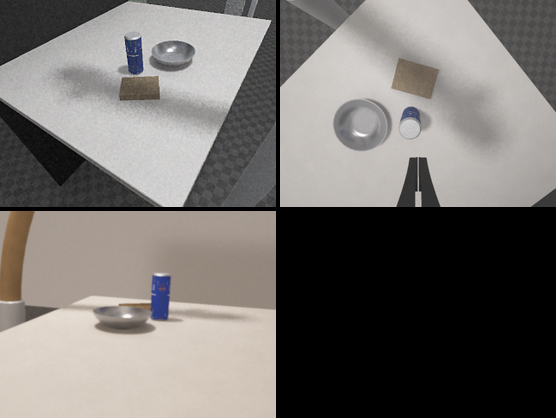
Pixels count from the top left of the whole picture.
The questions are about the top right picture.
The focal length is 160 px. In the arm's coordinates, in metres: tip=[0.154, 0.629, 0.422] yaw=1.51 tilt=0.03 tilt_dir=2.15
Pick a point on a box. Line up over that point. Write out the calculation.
Box: at (414, 78)
Where the gripper would land: (415, 98)
Offset right in the image ≈ 0.000 m
Offset up in the image ≈ 0.060 m
Image right, in the arm's axes = (cos(yaw), sin(yaw)) = (cos(1.51), sin(1.51)) = (0.061, 0.998)
Image up, in the arm's axes = (-sin(yaw), cos(yaw)) = (-0.998, 0.061)
Move = offset right × image right + offset up × image up = 0.000 × (0.061, 0.998) + 0.060 × (-0.998, 0.061) = (-0.060, 0.004) m
New position = tip + move = (0.154, 0.629) + (-0.060, 0.004) = (0.094, 0.633) m
Distance to move = √((-0.060)² + 0.004²) = 0.060 m
Lined up to begin with (within 0.02 m)? 0.060 ≥ 0.02, so no
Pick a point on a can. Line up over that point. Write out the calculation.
Can: at (410, 124)
Where the gripper would land: (415, 98)
Offset right in the image ≈ -0.012 m
Offset up in the image ≈ -0.039 m
Image right, in the arm's axes = (cos(yaw), sin(yaw)) = (cos(1.51), sin(1.51)) = (0.061, 0.998)
Image up, in the arm's axes = (-sin(yaw), cos(yaw)) = (-0.998, 0.061)
Move = offset right × image right + offset up × image up = -0.012 × (0.061, 0.998) + (-0.039) × (-0.998, 0.061) = (0.038, -0.014) m
New position = tip + move = (0.154, 0.629) + (0.038, -0.014) = (0.192, 0.615) m
Distance to move = √(0.038² + (-0.014)²) = 0.040 m
Lined up to begin with (within 0.02 m)? 0.040 ≥ 0.02, so no
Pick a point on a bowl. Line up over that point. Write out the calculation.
Bowl: at (360, 125)
Where the gripper would land: (415, 98)
Offset right in the image ≈ -0.171 m
Offset up in the image ≈ -0.081 m
Image right, in the arm's axes = (cos(yaw), sin(yaw)) = (cos(1.51), sin(1.51)) = (0.061, 0.998)
Image up, in the arm's axes = (-sin(yaw), cos(yaw)) = (-0.998, 0.061)
Move = offset right × image right + offset up × image up = -0.171 × (0.061, 0.998) + (-0.081) × (-0.998, 0.061) = (0.070, -0.176) m
New position = tip + move = (0.154, 0.629) + (0.070, -0.176) = (0.224, 0.453) m
Distance to move = √(0.070² + (-0.176)²) = 0.189 m
Lined up to begin with (within 0.02 m)? 0.189 ≥ 0.02, so no
